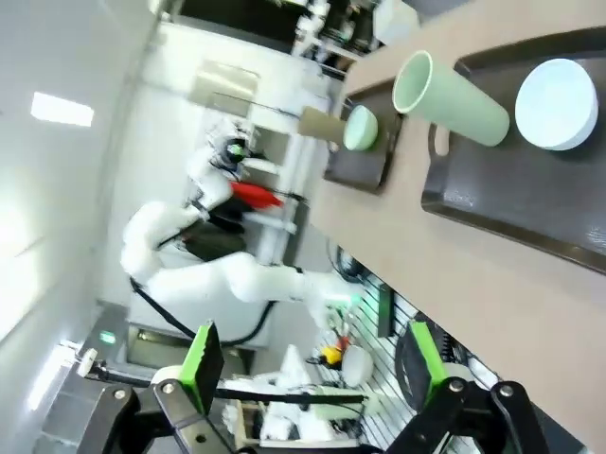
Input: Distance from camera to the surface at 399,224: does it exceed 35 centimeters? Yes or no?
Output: Yes.
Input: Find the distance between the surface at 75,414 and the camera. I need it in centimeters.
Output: Approx. 245 centimeters.
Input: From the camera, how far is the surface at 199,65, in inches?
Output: Approx. 163 inches.
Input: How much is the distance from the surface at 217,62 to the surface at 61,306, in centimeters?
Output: Approx. 362 centimeters.
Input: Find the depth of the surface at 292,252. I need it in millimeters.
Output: Approx. 4568 millimeters.
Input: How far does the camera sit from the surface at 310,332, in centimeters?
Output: Approx. 337 centimeters.
